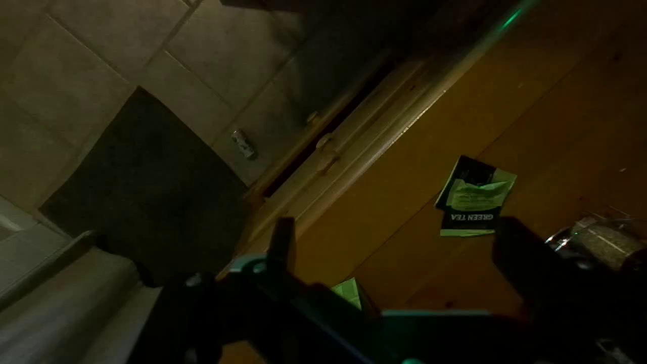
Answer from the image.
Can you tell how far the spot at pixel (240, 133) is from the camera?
Approx. 1209 mm.

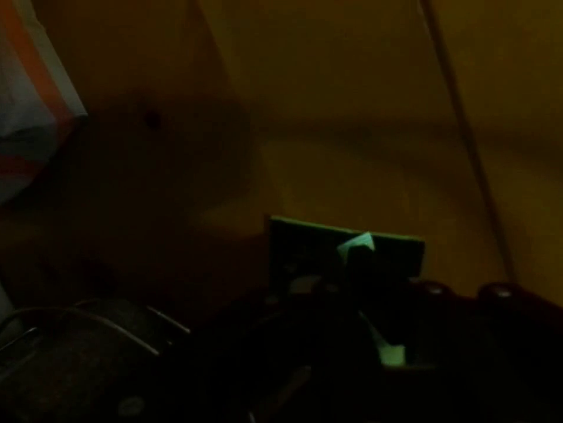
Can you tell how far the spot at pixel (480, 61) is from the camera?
Approx. 150 mm.

